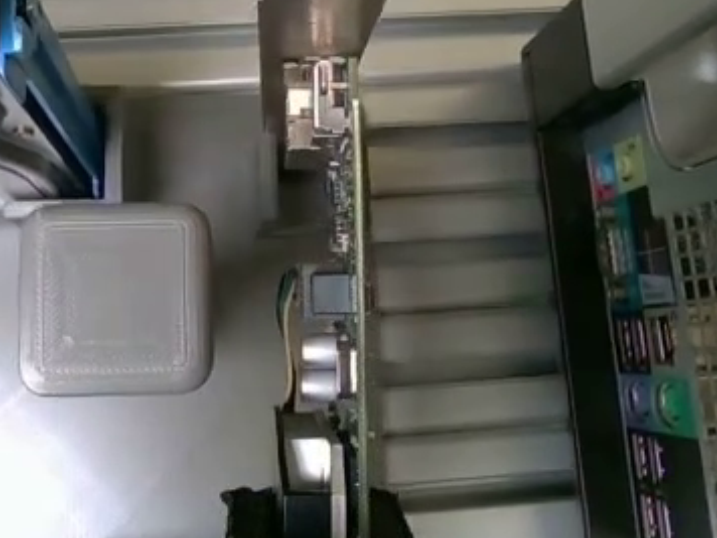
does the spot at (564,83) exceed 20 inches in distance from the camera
Nope.
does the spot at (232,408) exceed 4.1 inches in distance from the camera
Yep.
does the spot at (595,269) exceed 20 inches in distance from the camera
Nope.
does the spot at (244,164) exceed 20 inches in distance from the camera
Nope.
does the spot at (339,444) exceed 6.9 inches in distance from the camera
Nope.
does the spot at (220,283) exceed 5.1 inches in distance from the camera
Yep.
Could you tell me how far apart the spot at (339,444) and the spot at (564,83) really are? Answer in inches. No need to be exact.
6
